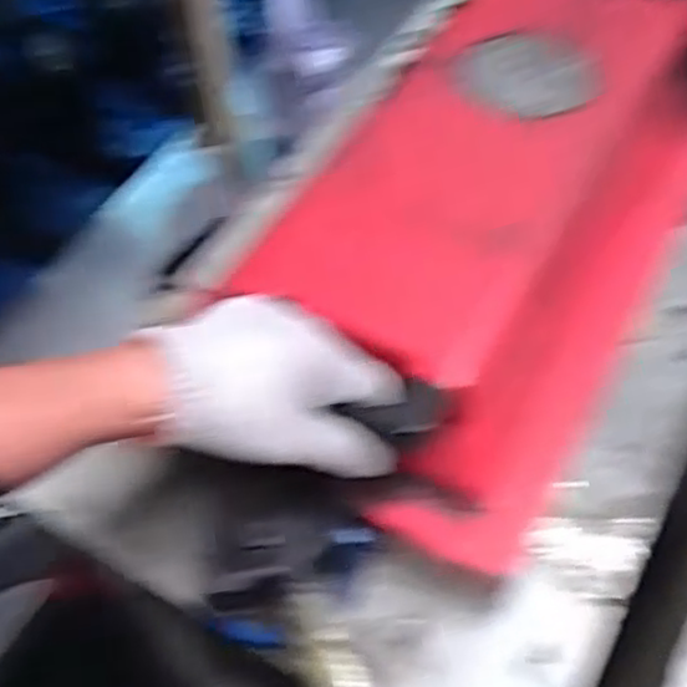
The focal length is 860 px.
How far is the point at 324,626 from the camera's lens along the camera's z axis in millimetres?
459

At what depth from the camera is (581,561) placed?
0.551 metres

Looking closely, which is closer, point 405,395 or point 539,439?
point 405,395

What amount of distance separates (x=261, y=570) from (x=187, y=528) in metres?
0.107

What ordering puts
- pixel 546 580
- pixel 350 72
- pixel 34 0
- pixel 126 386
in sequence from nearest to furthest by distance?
pixel 126 386, pixel 546 580, pixel 350 72, pixel 34 0

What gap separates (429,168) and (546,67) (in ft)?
0.459

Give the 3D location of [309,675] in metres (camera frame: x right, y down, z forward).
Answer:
(-0.018, 0.172, 0.447)

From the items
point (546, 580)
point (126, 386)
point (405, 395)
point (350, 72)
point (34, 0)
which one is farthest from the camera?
point (34, 0)

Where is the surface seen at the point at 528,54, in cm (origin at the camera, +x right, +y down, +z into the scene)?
(13.6, -21.3, 62.6)

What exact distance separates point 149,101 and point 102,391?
2.532ft

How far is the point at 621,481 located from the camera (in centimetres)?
58.1

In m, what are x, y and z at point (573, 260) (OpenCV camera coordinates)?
(0.152, -0.055, 0.563)

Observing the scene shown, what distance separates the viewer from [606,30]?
2.093ft

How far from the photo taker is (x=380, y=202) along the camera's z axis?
539mm

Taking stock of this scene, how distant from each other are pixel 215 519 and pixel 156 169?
0.528m

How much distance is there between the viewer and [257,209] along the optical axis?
73.0cm

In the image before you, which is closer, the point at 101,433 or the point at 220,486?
the point at 101,433

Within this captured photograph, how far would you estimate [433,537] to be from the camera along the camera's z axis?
0.523 metres

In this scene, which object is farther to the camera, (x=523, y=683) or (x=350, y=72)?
(x=350, y=72)

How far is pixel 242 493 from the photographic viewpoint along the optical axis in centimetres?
57.4

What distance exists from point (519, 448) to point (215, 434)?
21.1 centimetres

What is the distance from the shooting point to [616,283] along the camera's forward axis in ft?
1.987

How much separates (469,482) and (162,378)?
0.209 metres
